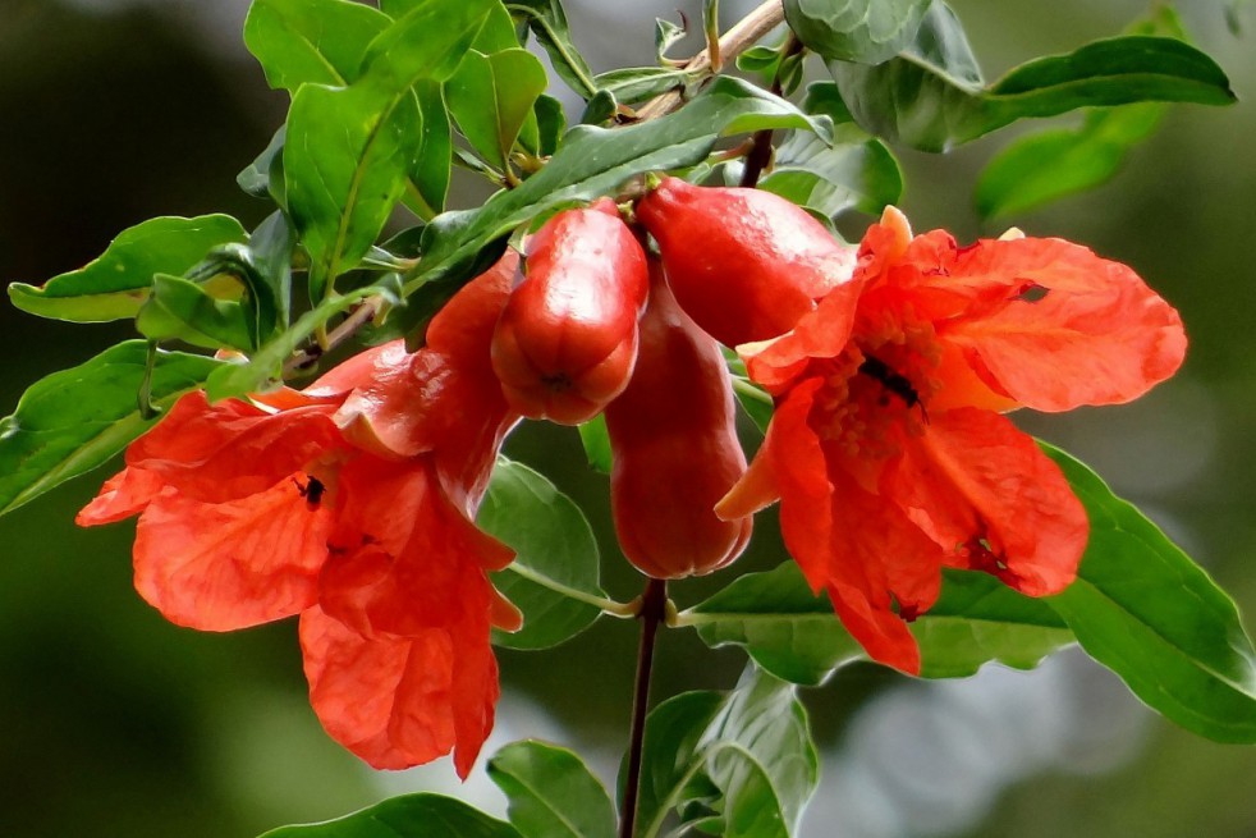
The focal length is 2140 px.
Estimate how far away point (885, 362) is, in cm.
23.2
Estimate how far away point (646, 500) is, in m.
0.232
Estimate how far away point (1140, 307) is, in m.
0.223
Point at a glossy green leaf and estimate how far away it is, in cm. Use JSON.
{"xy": [605, 169], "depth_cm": 21.1}
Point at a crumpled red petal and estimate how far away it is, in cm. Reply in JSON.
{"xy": [232, 557], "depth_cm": 24.3}
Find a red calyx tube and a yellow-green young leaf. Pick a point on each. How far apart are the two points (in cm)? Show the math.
Red calyx tube: at (675, 448), depth: about 23.1 cm
Yellow-green young leaf: at (127, 269), depth: about 22.8 cm
Gap in the image plane: about 6.2 cm
Depth gap = 23.1 - 22.8 = 0.3 cm
Straight-line distance = sqrt(gap in the image plane^2 + depth gap^2) = sqrt(6.2^2 + 0.3^2) = 6.2 cm
